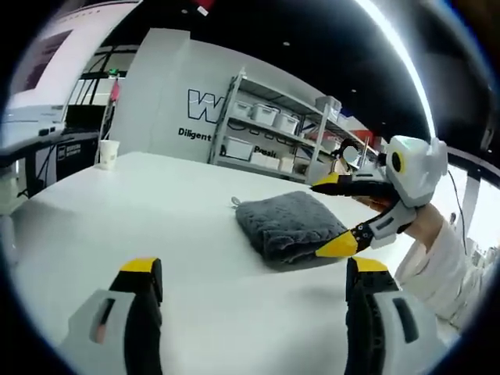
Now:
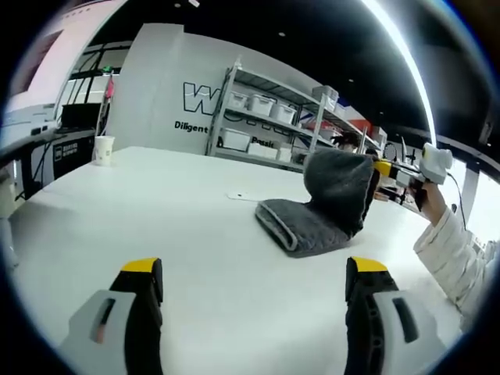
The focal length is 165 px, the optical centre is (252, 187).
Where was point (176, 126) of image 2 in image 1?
[180, 133]
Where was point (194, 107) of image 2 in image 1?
[198, 114]
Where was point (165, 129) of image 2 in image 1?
[168, 135]
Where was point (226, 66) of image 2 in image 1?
[231, 74]
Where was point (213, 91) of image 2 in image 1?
[217, 99]
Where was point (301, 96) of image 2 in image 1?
[304, 106]
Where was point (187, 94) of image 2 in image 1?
[192, 101]
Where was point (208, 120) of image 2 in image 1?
[211, 128]
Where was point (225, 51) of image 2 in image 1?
[230, 59]
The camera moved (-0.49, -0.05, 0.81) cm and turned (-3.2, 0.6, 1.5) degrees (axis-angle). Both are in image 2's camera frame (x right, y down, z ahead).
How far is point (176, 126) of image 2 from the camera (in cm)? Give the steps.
In image 1: (180, 133)
Lens distortion: too large to triangulate
Estimated depth ≈ 221.5 cm
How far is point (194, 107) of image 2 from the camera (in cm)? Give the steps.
In image 1: (198, 114)
Lens distortion: too large to triangulate
Estimated depth ≈ 221.8 cm
